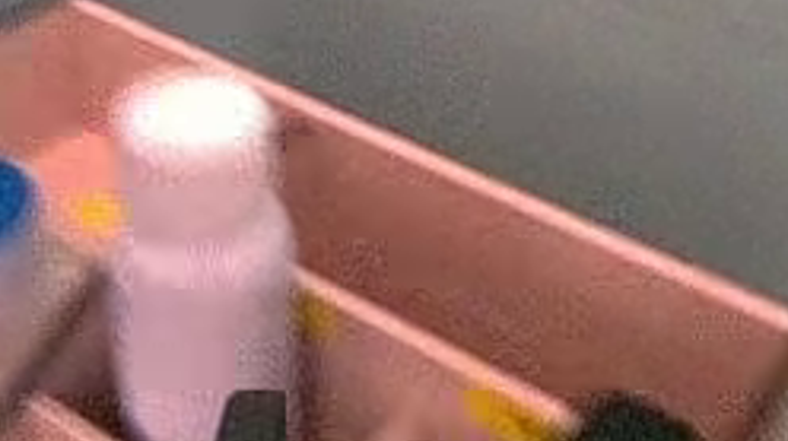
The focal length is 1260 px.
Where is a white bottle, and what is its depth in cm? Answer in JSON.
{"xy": [204, 264], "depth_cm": 28.4}
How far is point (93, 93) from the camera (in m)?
0.445
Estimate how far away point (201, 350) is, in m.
0.292
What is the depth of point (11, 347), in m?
0.326
